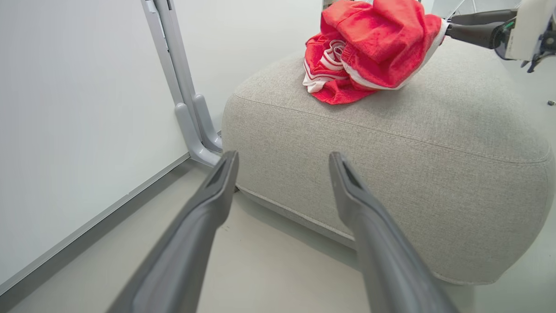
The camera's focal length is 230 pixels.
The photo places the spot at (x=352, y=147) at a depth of 336mm.
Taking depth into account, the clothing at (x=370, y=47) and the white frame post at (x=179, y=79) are 525mm apart.
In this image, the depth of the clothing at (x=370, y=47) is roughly 280mm.
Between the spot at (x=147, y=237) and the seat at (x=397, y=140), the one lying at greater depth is the spot at (x=147, y=237).
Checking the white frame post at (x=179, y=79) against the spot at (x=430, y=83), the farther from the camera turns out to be the white frame post at (x=179, y=79).
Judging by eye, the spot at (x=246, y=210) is 621mm from the camera.
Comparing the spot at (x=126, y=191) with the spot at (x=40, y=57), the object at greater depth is the spot at (x=126, y=191).
